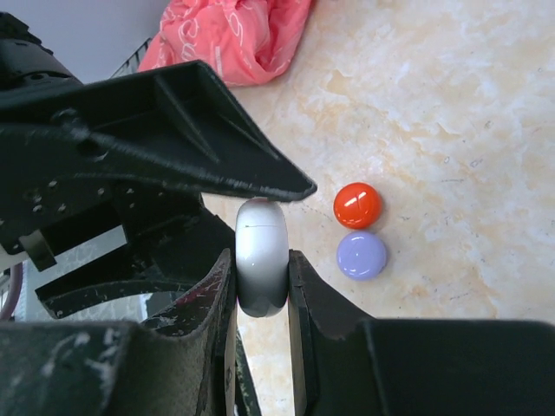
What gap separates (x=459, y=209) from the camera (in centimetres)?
31.1

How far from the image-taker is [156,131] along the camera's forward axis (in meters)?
0.136

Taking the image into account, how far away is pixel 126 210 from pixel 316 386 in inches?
5.34

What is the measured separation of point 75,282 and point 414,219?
286 mm

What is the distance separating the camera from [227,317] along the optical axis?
0.094 meters

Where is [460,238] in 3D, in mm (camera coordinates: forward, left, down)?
(304, -165, 25)

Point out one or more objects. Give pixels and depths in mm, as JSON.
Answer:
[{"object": "white charging case", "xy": [262, 227], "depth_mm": 124}]

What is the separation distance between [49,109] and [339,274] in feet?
0.980

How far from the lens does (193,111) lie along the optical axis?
0.493ft

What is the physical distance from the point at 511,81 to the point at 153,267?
348mm

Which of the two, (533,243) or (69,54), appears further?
(69,54)

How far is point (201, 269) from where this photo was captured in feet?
0.567

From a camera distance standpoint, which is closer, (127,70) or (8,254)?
(8,254)

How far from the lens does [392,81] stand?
37.8 centimetres

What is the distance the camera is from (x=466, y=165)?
1.038 feet

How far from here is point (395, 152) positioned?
1.168 ft

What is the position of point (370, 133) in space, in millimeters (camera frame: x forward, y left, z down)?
(377, -104, -86)

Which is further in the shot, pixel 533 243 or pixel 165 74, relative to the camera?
pixel 533 243
